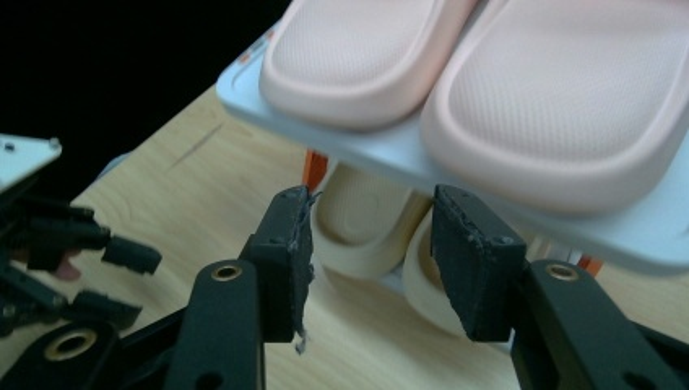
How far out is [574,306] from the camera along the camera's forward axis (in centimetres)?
6.0

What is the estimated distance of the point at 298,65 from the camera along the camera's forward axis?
18.4 cm

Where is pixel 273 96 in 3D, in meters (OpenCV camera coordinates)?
(-0.037, -0.051, 0.185)

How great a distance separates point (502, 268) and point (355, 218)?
226mm

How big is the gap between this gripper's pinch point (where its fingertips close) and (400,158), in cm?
5.8

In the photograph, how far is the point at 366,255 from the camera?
25.9 centimetres

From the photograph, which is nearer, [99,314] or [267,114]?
[267,114]

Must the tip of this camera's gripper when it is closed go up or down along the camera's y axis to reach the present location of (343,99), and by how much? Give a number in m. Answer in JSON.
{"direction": "up", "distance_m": 0.052}

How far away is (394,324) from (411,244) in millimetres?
74

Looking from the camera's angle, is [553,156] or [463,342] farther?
[463,342]

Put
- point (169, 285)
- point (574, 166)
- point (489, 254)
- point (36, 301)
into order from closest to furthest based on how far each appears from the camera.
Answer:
1. point (489, 254)
2. point (574, 166)
3. point (36, 301)
4. point (169, 285)

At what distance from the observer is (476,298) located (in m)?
0.074

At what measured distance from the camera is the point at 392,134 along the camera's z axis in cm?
17.2

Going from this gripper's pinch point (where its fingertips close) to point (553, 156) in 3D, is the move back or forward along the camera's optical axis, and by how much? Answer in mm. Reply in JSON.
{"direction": "forward", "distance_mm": 26}

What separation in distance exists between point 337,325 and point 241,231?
139mm

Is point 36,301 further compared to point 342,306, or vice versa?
point 342,306

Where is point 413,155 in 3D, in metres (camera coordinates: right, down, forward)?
(0.032, -0.018, 0.163)

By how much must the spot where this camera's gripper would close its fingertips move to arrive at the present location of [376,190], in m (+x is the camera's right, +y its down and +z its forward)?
(0.019, -0.010, 0.196)

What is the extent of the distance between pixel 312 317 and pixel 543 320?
0.258m

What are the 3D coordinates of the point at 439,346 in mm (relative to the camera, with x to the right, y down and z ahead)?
(74, 117, 271)

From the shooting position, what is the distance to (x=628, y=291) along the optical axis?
0.272 meters

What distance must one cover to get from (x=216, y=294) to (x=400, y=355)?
243mm

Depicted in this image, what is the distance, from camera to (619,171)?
5.09 inches

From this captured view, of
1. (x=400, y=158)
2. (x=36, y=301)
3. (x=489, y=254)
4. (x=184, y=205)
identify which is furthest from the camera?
(x=184, y=205)

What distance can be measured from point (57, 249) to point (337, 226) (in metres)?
0.209

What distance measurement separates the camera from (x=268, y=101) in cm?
19.1

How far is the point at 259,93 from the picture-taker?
20.2cm
